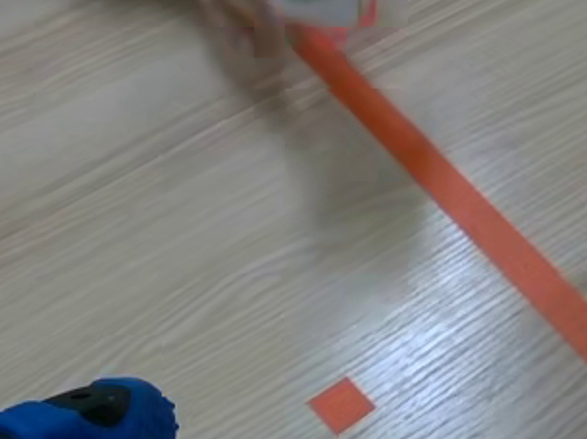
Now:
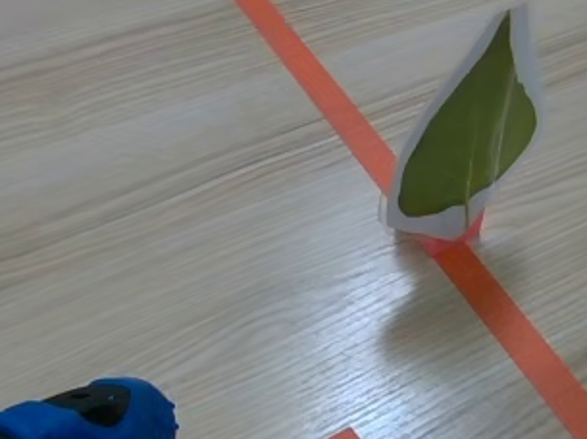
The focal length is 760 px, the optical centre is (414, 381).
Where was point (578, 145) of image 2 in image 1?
[576, 51]
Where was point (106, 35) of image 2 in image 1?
[76, 4]
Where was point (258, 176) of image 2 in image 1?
[238, 127]
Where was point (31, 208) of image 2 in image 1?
[13, 189]
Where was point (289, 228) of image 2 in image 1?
[273, 176]
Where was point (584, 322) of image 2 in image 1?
out of view
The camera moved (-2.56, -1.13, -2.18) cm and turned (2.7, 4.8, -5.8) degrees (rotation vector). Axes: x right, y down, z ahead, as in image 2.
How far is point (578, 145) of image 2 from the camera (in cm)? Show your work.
Match in image 1: (576, 51)
Lens distortion: small
Corrected for the turn = (576, 51) rotated by (-2.7, -4.8, 5.8) degrees = (538, 112)
Disparity in x = 538 - 578 = -40 px
Pixels from centre = 538 - 414 = 124 px
Depth = (focal length × move right - pixels from centre × move ahead) / disparity = (760 × (-2.56) - 124 × (-2.18)) / (-40) = (-1945.6 - (-270.32)) / (-40) = -1675.28 / (-40) = 41.9 cm
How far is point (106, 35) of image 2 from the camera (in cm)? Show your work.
Match in image 1: (76, 4)
Lens distortion: too large to triangulate
Depth ≈ 45.0 cm
